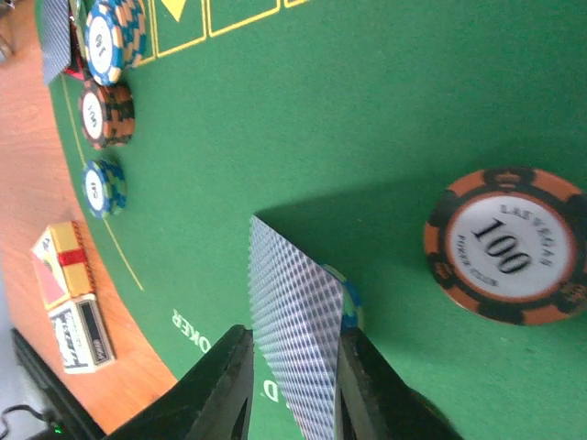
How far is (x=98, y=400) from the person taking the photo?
36.8 cm

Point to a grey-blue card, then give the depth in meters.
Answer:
(293, 302), 0.128 meters

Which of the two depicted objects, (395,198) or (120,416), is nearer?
(395,198)

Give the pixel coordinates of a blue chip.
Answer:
[348, 305]

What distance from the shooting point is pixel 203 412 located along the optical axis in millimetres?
53

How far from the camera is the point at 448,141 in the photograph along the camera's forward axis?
0.333 feet

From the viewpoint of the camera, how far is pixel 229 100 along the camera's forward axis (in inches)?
6.18

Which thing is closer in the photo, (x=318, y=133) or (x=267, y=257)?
(x=318, y=133)

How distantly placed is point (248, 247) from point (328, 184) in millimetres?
56

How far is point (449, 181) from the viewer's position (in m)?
0.103

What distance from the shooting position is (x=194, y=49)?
0.167 m

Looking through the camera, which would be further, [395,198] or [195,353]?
[195,353]

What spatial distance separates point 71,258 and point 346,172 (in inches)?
11.13

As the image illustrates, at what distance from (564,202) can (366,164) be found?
0.056 m

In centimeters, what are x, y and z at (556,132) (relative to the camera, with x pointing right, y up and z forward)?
(6.3, 2.1, 8.5)

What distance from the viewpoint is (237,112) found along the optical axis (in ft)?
0.509

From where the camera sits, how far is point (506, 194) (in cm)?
8.5

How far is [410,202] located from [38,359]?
64.5 centimetres

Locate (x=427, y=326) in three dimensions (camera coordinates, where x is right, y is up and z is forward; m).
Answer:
(0.043, -0.034, 0.115)
